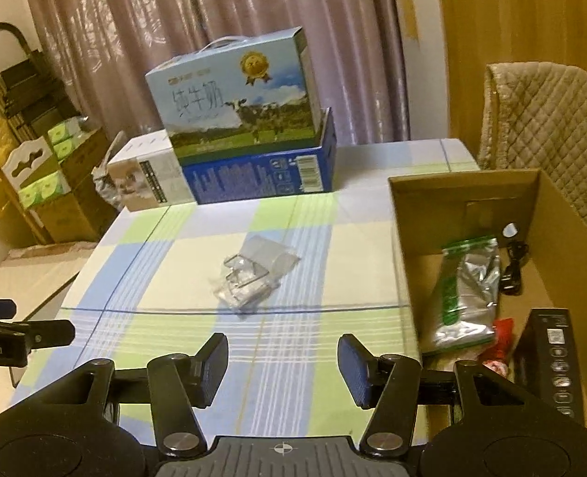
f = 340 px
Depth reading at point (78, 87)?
approximately 1603 mm
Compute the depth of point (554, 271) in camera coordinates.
approximately 341 mm
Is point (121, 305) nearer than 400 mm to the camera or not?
no
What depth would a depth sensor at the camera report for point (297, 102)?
approximately 533 mm
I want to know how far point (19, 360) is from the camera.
approximately 141 mm
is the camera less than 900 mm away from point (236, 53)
yes
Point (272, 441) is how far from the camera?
approximately 55 mm
